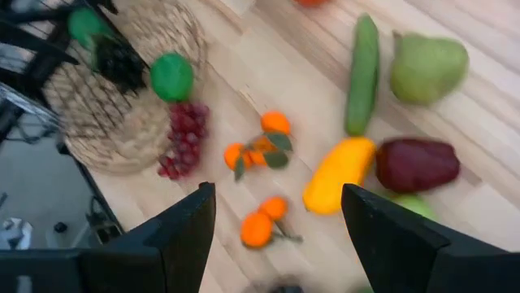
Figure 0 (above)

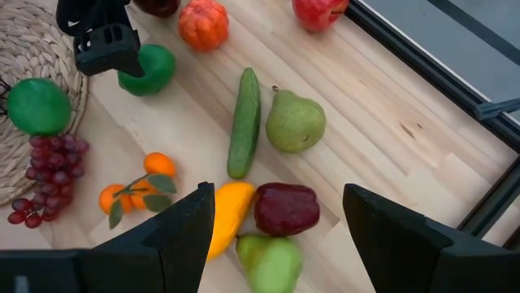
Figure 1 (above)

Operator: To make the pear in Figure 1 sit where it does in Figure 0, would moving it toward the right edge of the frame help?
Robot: Yes
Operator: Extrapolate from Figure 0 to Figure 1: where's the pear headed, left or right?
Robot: Left
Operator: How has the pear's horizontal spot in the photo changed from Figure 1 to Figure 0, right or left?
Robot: Right
